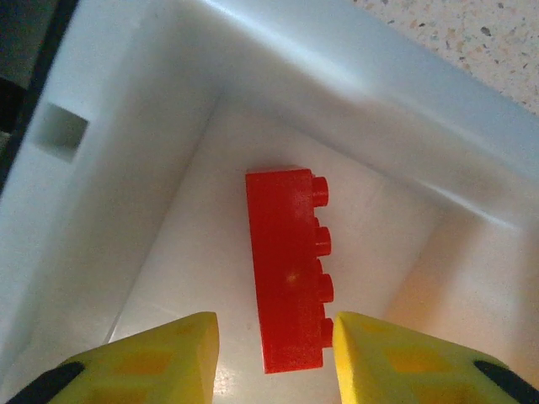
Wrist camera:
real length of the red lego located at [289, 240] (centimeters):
6.7
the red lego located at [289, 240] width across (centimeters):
2.1
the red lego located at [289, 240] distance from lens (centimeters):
10.1
